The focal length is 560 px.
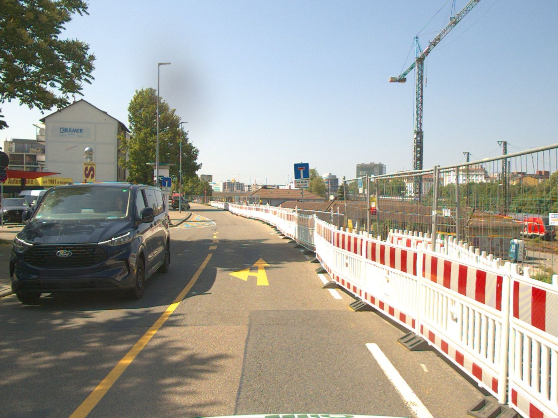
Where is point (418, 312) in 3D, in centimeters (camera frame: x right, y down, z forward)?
(159, 113, 640)

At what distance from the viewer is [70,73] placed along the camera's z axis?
63.9 ft

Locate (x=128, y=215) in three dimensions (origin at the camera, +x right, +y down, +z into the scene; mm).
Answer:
(-2650, 112, 9904)

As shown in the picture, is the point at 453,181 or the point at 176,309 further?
the point at 176,309

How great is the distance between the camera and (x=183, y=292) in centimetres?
1008

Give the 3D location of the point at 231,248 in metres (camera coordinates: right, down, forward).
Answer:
(-1.58, 1.25, 18.53)

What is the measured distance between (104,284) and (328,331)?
3.84m

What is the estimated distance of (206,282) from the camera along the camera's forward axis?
11.2 m

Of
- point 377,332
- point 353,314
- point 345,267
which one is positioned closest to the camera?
point 377,332

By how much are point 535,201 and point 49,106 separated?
17.9 meters

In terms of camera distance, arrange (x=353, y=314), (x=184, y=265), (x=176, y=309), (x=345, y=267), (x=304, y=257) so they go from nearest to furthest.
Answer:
(x=353, y=314) → (x=176, y=309) → (x=345, y=267) → (x=184, y=265) → (x=304, y=257)

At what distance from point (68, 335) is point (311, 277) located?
589cm

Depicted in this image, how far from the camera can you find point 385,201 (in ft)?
32.9

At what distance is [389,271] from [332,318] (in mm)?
976

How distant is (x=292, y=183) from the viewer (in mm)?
22519

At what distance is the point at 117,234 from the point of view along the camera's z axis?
901 centimetres

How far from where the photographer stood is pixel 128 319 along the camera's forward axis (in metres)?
7.78

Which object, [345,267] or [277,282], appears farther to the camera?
[277,282]

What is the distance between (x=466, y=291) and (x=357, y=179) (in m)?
6.96

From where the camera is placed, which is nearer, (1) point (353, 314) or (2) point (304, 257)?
(1) point (353, 314)

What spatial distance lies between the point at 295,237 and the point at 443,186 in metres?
13.6

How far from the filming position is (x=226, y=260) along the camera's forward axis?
15.3 meters

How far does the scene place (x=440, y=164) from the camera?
7279mm
